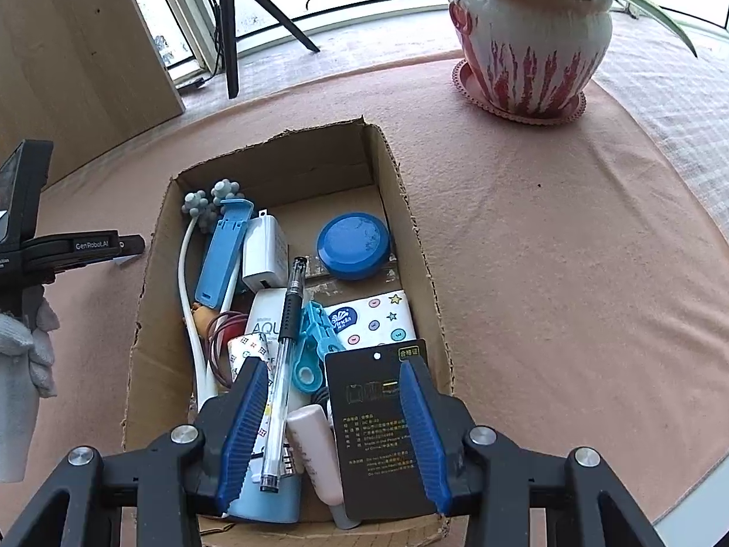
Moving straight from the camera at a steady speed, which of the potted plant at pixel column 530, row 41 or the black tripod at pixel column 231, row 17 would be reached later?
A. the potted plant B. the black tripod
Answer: B
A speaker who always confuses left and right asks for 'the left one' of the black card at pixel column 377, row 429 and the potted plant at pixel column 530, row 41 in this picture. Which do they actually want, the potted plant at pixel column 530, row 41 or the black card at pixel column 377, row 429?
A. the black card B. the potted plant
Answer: B
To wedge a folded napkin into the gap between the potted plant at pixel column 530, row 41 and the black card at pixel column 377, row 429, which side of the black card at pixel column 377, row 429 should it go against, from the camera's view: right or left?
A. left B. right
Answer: B
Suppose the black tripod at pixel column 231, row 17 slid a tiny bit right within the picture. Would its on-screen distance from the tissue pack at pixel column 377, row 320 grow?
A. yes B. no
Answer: B
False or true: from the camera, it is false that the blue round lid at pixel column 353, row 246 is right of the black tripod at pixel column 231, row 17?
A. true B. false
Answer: B
